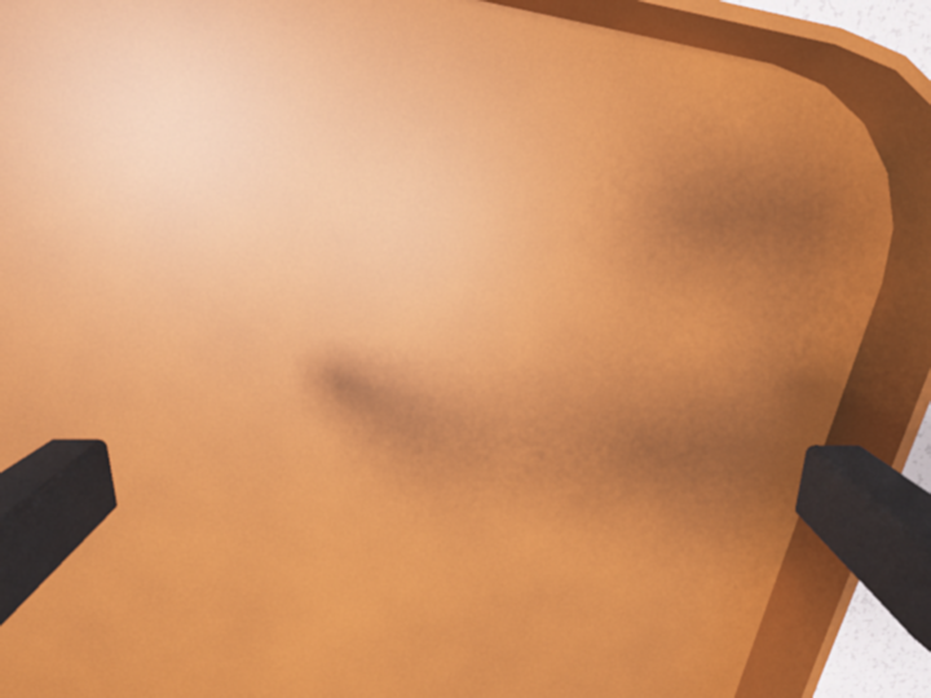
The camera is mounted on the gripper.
1. how far is the tray located at (453, 339) in front of gripper along the direction its pointing
Report lengths in centimetres. Leave out the unit.
7.0
2. How far vertically does the tray located at (453, 339) sit from the gripper's forward line, in the gripper's own frame (centimetres)? Leave out the unit. Positive means up.
0.2
3. Sideways adjustment for the spot at pixel (110, 441) (centimetres)? Leave out the unit. Use signs: + is left.
9.3
4. Across and up/down, how far is the spot at pixel (715, 277) from where the TCP is pointing (centimetres)? Leave out the unit. Use signs: + is left and up.
[-6.7, 1.8]
5. How far to the left or right of where the gripper is pointing is the spot at pixel (846, 52) (centimetres)? Leave out the unit. Use signs: + is left.
-7.9
6. State the up/down offset of the spot at pixel (846, 52) from the gripper's pointing line in the end effector's frame. Report lengths in centimetres. Leave out the unit. Use signs: + is up.
6.9
